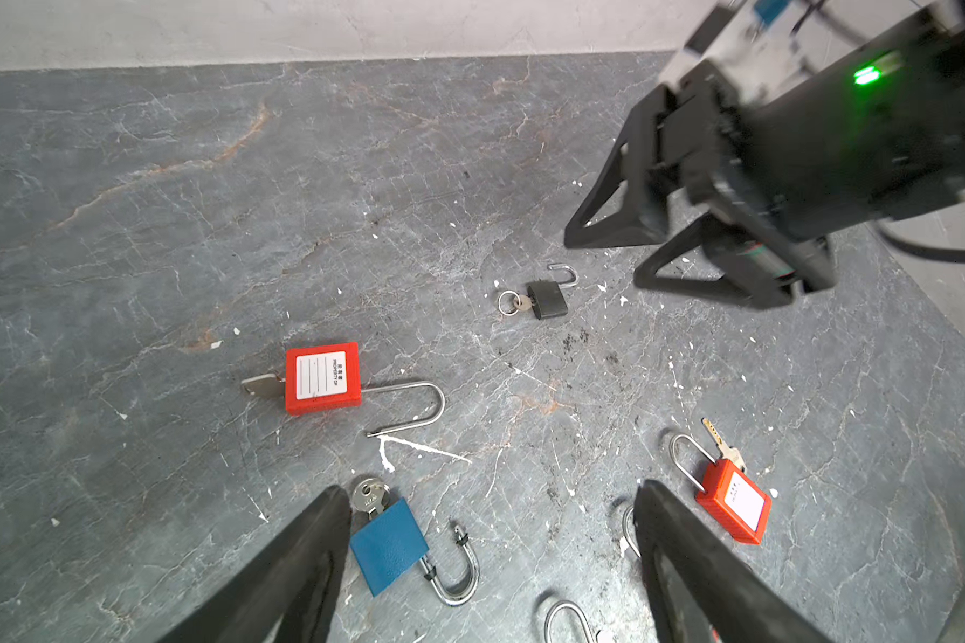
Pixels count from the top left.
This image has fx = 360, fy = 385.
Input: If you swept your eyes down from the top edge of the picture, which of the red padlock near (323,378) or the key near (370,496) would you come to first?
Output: The red padlock.
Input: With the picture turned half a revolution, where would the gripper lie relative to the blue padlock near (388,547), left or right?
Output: Left.
